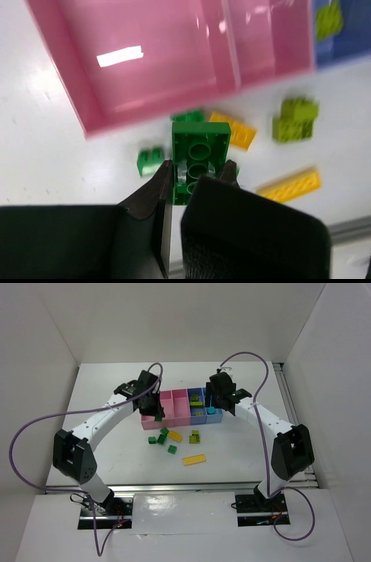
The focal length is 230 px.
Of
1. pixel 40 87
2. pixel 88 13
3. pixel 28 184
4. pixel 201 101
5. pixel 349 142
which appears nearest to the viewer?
pixel 201 101

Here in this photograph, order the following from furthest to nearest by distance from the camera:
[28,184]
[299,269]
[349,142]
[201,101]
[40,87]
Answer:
1. [349,142]
2. [28,184]
3. [40,87]
4. [201,101]
5. [299,269]

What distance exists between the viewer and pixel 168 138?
0.293 m

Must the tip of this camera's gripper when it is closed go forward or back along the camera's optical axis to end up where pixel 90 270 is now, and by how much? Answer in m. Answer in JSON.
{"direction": "back", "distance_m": 0.103}

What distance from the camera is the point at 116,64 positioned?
253 mm

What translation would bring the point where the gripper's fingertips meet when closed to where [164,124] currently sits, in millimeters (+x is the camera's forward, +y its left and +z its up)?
(137, 20, 38)

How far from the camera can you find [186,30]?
250 millimetres

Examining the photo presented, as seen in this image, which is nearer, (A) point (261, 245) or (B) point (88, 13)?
(A) point (261, 245)

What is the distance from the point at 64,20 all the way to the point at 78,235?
254 mm

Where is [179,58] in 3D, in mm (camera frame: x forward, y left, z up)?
(259, 6, 95)

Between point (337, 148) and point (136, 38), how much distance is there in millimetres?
315

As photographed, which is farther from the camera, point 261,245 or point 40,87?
point 40,87

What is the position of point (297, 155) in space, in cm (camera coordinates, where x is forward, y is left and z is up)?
(32.7, -16.1, -2.0)

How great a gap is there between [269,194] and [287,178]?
0.036m

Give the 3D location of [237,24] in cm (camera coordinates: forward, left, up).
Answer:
(25.3, -5.8, 13.1)

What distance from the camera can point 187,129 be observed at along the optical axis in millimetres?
121

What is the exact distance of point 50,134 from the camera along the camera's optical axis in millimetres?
273

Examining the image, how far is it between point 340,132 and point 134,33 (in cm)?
30.6

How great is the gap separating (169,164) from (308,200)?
1.028 ft

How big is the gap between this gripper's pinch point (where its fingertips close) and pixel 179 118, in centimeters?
12.7

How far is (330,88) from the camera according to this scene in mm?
297

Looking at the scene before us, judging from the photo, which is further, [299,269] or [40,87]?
[40,87]

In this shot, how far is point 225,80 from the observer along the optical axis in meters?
0.239

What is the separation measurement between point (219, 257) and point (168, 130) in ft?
0.856

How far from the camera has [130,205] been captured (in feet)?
0.263

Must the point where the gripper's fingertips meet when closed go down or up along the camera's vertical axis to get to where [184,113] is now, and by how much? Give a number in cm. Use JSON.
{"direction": "up", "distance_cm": 4.9}

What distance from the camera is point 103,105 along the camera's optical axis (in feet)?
0.872
